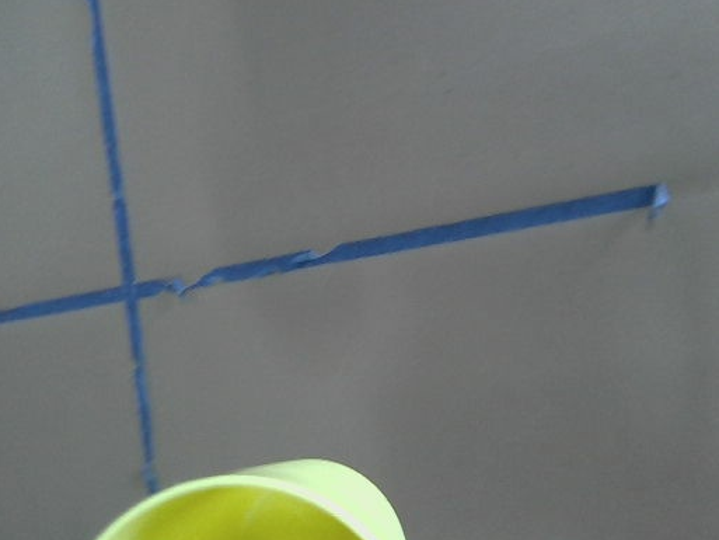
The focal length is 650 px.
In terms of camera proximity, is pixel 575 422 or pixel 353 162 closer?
pixel 575 422

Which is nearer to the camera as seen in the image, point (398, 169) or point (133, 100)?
point (398, 169)

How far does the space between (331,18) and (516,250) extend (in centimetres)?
16.6

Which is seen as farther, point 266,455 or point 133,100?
point 133,100

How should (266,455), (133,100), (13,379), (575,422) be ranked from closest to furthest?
(575,422) < (266,455) < (133,100) < (13,379)

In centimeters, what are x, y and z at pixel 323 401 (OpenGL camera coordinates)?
(-2.1, -7.5, -36.8)

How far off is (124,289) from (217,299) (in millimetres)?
67

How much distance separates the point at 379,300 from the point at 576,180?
0.12m

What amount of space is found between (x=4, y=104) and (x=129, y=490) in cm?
27.0

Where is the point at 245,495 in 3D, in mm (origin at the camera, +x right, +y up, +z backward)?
(-37, -73, -209)

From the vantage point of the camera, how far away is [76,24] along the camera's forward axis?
418mm

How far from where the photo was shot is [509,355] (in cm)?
33.6

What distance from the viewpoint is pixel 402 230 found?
353mm

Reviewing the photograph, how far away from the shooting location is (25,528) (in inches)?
17.05

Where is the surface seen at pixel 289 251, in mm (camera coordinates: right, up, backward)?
(-40, 11, -373)

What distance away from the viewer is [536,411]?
1.089 feet

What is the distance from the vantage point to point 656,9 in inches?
12.33

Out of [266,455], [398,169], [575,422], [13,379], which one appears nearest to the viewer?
[575,422]

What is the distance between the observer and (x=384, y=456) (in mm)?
357

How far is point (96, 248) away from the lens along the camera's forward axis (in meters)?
0.41

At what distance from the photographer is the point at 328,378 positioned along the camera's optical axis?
1.203ft

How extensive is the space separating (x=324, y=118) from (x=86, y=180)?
16.7 centimetres

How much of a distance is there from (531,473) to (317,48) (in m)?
0.26
